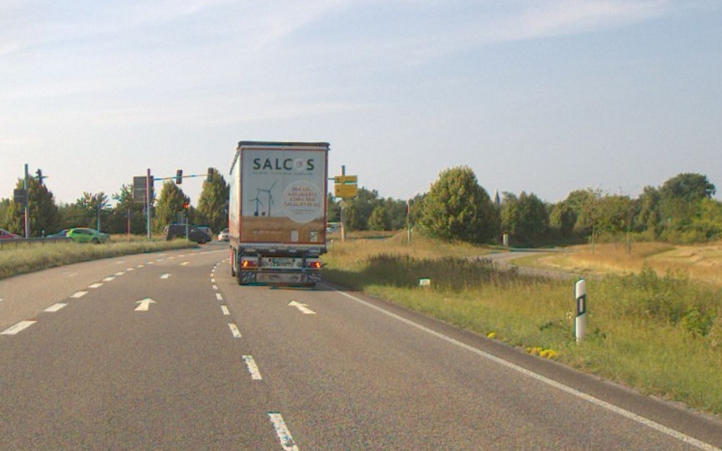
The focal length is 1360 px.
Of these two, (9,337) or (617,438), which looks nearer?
(617,438)

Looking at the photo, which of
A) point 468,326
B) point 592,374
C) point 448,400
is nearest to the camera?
point 448,400

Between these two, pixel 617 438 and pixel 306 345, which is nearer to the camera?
pixel 617 438

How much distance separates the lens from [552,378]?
15219mm

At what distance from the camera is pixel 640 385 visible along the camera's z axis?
1479 centimetres

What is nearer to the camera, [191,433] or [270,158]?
[191,433]

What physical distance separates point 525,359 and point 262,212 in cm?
2138

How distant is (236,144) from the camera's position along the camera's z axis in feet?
126

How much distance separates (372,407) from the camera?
12.1m

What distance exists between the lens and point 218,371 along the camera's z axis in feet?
49.0

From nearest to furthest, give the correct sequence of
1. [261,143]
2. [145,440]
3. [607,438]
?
[145,440] → [607,438] → [261,143]

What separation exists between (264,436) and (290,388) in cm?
322

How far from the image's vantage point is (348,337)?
67.5 ft

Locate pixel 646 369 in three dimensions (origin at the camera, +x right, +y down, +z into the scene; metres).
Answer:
(3.06, 1.49, 15.09)

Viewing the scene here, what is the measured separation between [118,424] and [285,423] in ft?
4.43

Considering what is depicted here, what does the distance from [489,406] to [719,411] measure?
204cm

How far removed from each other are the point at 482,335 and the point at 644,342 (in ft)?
10.1

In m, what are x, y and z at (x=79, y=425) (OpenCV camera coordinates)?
(-2.22, 1.51, 10.54)

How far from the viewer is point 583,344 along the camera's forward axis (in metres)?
17.9

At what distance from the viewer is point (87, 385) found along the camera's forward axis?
1339 cm

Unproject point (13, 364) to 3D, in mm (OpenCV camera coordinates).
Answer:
(-3959, 1523, 15143)

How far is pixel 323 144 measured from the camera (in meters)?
38.7

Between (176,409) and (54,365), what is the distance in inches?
158
